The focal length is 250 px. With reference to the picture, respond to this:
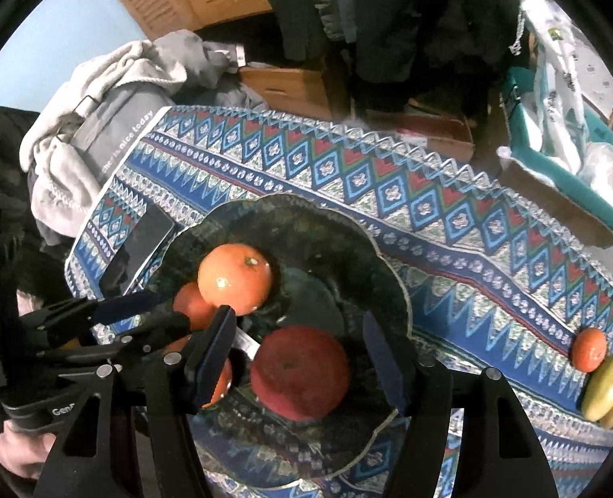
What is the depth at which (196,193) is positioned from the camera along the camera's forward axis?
0.296 m

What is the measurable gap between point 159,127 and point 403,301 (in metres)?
0.453

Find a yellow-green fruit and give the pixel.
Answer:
(605, 386)

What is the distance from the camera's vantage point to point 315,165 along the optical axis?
250mm

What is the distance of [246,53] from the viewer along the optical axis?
63.3cm

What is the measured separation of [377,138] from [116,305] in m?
0.284

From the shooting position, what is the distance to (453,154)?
470mm

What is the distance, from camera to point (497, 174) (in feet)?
0.999

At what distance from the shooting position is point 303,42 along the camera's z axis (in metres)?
0.366

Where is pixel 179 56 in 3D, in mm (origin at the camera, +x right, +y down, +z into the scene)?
(-327, -508, 432)

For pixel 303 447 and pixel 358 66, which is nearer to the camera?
pixel 303 447

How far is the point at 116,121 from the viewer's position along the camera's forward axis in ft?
1.066

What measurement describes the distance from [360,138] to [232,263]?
0.593 ft

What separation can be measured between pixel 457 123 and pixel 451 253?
1.674ft

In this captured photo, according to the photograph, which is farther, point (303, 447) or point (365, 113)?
point (365, 113)

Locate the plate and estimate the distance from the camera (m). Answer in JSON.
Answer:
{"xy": [307, 230], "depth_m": 0.239}

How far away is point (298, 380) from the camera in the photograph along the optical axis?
0.446 ft

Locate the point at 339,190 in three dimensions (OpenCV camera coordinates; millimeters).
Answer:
(33, -58, 239)

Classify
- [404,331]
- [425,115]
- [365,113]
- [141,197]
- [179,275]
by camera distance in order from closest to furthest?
[404,331], [179,275], [141,197], [425,115], [365,113]

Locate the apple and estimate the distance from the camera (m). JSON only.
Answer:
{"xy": [299, 370], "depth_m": 0.138}
